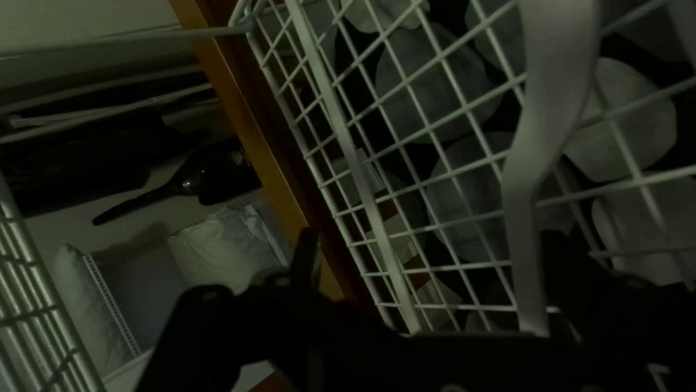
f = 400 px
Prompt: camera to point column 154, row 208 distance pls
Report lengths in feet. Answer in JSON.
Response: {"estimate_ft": 5.8}

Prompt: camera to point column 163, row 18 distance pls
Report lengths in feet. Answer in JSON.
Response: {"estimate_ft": 3.9}

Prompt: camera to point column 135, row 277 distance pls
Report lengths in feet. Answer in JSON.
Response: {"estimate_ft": 5.4}

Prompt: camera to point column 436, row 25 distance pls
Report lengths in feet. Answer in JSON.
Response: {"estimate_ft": 1.1}

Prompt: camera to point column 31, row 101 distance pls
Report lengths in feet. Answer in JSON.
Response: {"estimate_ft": 4.3}

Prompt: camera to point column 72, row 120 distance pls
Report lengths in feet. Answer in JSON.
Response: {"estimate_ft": 4.4}

